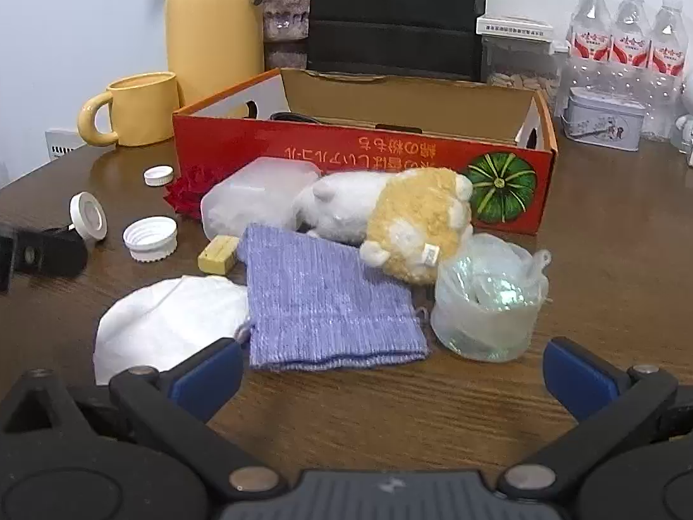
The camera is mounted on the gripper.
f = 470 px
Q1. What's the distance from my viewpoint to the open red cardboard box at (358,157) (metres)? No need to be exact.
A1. 0.36 metres

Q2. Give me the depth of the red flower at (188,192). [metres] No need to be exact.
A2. 0.35 metres

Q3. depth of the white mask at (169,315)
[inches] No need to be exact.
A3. 9 inches

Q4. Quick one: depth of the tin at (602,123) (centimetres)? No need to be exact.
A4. 57 centimetres

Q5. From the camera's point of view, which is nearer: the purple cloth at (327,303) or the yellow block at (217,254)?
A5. The purple cloth

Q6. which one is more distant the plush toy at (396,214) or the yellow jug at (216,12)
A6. The yellow jug

